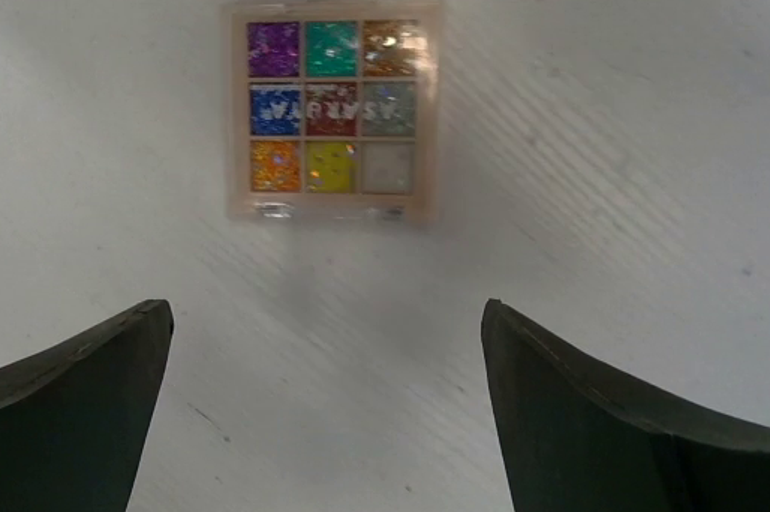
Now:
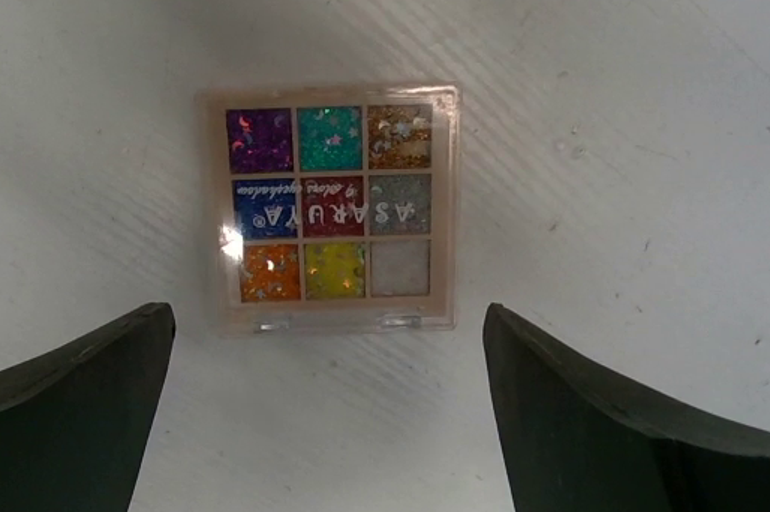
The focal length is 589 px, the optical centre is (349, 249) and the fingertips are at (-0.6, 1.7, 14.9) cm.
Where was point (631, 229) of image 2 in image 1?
[609, 147]
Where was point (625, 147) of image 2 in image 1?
[601, 68]
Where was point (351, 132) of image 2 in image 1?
[349, 44]
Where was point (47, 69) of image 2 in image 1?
out of view
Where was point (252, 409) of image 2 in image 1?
[256, 295]
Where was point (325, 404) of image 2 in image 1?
[322, 301]
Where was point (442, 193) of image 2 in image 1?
[425, 100]
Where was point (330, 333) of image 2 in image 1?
[326, 224]
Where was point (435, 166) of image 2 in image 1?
[419, 76]
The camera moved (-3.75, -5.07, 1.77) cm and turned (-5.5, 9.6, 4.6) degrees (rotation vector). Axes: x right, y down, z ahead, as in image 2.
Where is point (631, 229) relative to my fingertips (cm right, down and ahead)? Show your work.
Same point in image 1: (609, 147)
Lens distortion: small
Without the rotation = (609, 147) rotated by (5.5, -9.6, -4.6) degrees = (492, 79)
Shift in y = 79 - 229 = -150 px
Pixels from centre = 79 - 249 = -170 px
Depth = (focal length · move down - pixels from centre · move ahead) / shift = (589 · (-5.07) - (-170) · 1.77) / (-150) = (-2986.23 - (-300.9)) / (-150) = -2685.33 / (-150) = 17.9 cm
Right of the camera = (x - centre x) · depth / focal length = (631 - 349) · 17.9 / 589 = 8.6 cm
Down from the camera = (y - centre y) · depth / focal length = (229 - 249) · 17.9 / 589 = -0.6 cm
From the fingertips = (right, down, depth) - fingertips = (8.6, -0.6, 17.9) - (-0.6, 1.7, 14.9) = (9.2, -2.3, 3.0) cm
Would closing now pinch that exact spot? no
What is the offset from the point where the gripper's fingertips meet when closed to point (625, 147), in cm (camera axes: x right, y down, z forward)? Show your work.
Same point in image 1: (601, 68)
Lens distortion: small
Without the rotation = (601, 68) rotated by (5.5, -9.6, -4.6) degrees = (481, 0)
Shift in y = 0 - 147 = -147 px
Pixels from centre = 0 - 249 = -249 px
Depth = (focal length · move down - pixels from centre · move ahead) / shift = (589 · (-5.07) - (-249) · 1.77) / (-147) = (-2986.23 - (-440.73)) / (-147) = -2545.5 / (-147) = 17.3 cm
Right of the camera = (x - centre x) · depth / focal length = (625 - 349) · 17.3 / 589 = 8.1 cm
Down from the camera = (y - centre y) · depth / focal length = (147 - 249) · 17.3 / 589 = -3.0 cm
From the fingertips = (right, down, depth) - fingertips = (8.1, -3.0, 17.3) - (-0.6, 1.7, 14.9) = (8.7, -4.7, 2.4) cm
Would closing now pinch that exact spot? no
